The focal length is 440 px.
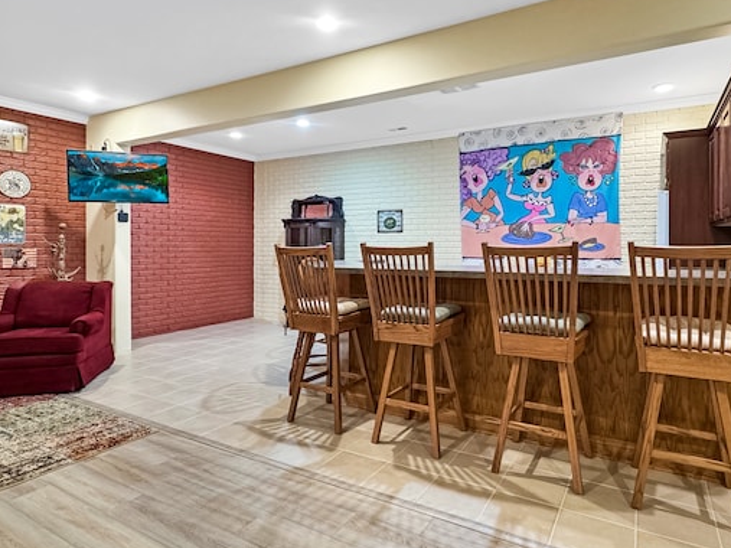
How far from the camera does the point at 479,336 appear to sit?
2.86 meters

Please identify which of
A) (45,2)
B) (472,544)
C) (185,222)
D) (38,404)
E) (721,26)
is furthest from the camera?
(185,222)

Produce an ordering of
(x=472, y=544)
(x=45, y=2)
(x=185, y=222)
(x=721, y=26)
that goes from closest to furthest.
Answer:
(x=472, y=544)
(x=721, y=26)
(x=45, y=2)
(x=185, y=222)

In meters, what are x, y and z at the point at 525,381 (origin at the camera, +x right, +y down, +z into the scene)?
(0.94, 0.63, 2.50)

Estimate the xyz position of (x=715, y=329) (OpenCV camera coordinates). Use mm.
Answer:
(1639, 260, 1933)

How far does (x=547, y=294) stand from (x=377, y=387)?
1651mm

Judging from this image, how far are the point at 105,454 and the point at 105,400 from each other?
1157 millimetres

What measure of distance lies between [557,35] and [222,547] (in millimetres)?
3207

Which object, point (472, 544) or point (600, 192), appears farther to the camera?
point (600, 192)

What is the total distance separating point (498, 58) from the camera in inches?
112

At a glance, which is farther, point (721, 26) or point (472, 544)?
point (721, 26)

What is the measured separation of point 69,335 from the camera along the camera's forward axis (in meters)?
4.00

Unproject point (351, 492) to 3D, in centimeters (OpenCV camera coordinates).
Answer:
(-6, 109, 222)

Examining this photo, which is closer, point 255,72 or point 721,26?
point 721,26

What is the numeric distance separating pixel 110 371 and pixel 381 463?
3.37 metres

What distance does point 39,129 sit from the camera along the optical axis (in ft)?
17.0

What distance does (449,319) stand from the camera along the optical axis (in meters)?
2.72

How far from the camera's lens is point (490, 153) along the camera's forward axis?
563cm

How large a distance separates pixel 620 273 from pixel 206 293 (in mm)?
6247

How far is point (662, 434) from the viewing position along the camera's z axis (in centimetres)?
228

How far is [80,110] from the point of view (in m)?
5.29

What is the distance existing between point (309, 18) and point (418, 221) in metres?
3.56

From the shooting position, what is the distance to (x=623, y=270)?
2.48 meters
